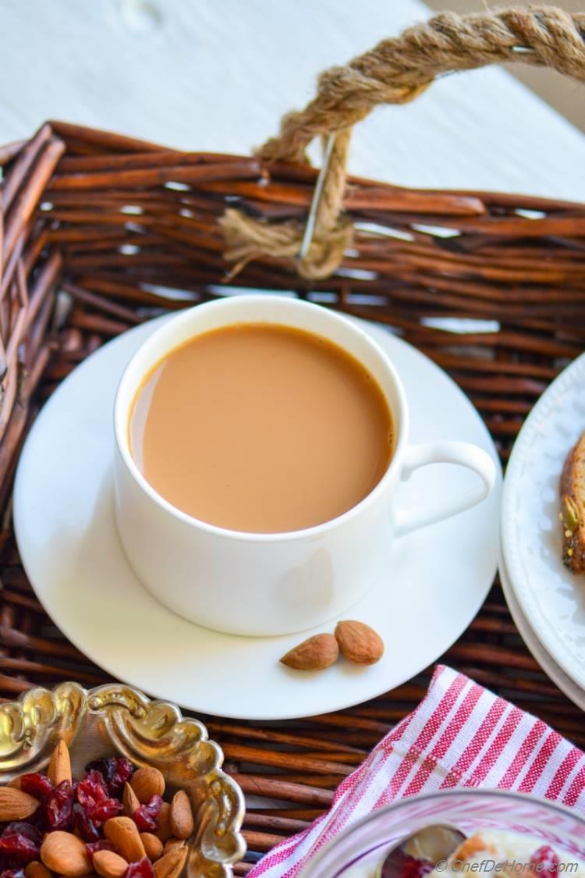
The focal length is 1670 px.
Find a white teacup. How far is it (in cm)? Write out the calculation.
Position in the image: (272, 559)
Edge pixels: (138, 574), (474, 445)
Size in pixels = sqrt((474 - 138)**2 + (574 - 445)**2) = 360 px
Real size ~ 11.2 cm
Distance from the camera = focal length * real size / size in pixels = 1670 * 11.2 / 360 = 52.0 cm
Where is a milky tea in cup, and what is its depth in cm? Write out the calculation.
Position in the image: (260, 428)
Edge pixels: (129, 422), (392, 435)
Size in pixels = sqrt((392 - 129)**2 + (435 - 422)**2) = 263 px
Real size ~ 8.6 cm
Distance from the camera = focal length * real size / size in pixels = 1670 * 8.6 / 263 = 54.6 cm
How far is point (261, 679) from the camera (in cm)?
52.1
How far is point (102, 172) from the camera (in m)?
0.605
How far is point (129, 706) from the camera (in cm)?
49.4
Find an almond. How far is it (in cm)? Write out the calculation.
Position in the image: (313, 653)
Edge pixels: (283, 664), (337, 645)
Size in pixels = sqrt((337 - 283)**2 + (664 - 645)**2) = 57 px
Real size ~ 1.8 cm
Distance from the camera = focal length * real size / size in pixels = 1670 * 1.8 / 57 = 52.7 cm
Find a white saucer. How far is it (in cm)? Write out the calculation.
Position in the image: (207, 655)
Edge pixels: (18, 539), (491, 581)
Size in pixels = sqrt((491 - 18)**2 + (581 - 539)**2) = 475 px
Real size ~ 15.5 cm
Distance from the camera = focal length * real size / size in pixels = 1670 * 15.5 / 475 = 54.5 cm
